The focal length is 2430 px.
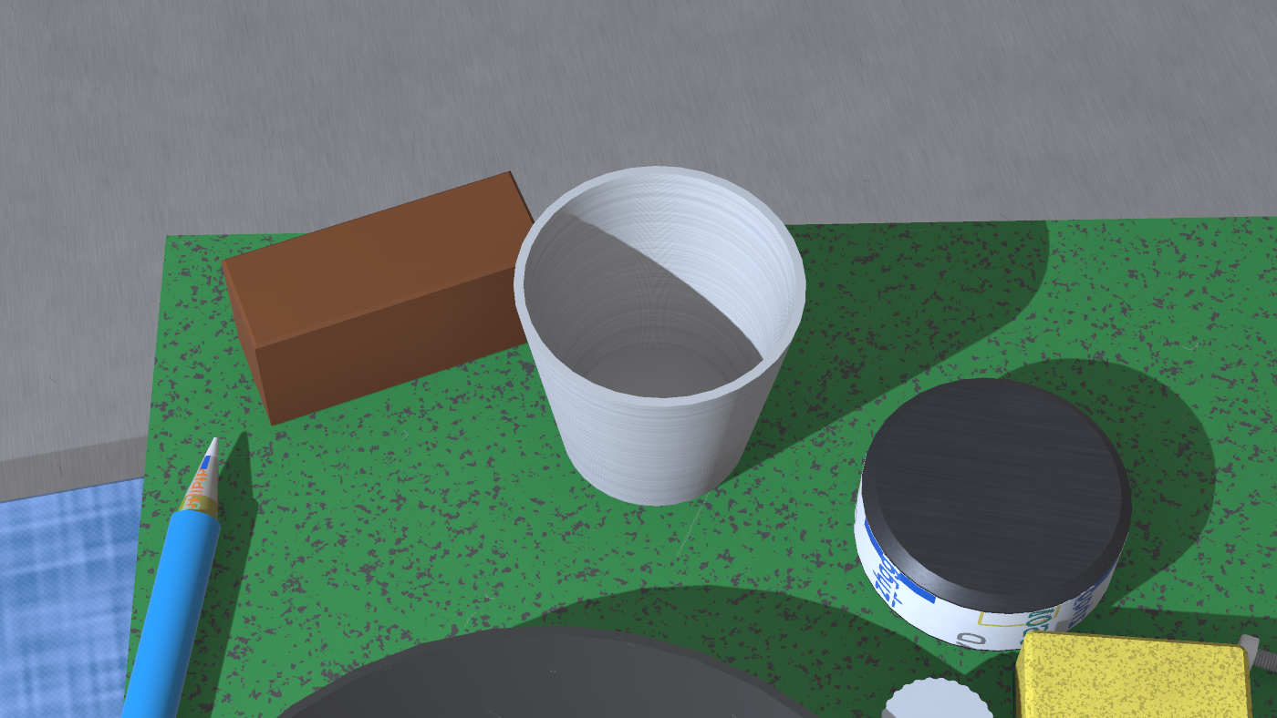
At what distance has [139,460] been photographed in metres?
1.744

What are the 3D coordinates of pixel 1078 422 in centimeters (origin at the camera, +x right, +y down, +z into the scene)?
(14.0, 2.0, 77.3)

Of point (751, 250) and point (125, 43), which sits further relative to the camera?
point (125, 43)

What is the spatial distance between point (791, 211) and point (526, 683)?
1.175 m

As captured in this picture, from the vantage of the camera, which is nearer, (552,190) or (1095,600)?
(1095,600)

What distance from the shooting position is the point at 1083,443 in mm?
769

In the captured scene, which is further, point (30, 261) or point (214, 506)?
point (30, 261)

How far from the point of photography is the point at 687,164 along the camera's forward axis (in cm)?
189.5

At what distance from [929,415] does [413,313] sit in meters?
0.169

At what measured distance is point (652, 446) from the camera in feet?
2.449

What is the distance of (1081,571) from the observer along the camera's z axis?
0.744 metres

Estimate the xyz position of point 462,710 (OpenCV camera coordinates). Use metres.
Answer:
(-0.053, 0.105, 0.727)

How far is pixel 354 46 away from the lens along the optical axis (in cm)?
195.5

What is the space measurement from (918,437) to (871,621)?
0.199ft

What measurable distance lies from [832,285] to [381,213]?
16.0 cm

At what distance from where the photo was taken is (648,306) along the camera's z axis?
0.808 m

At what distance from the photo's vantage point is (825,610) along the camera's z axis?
775mm
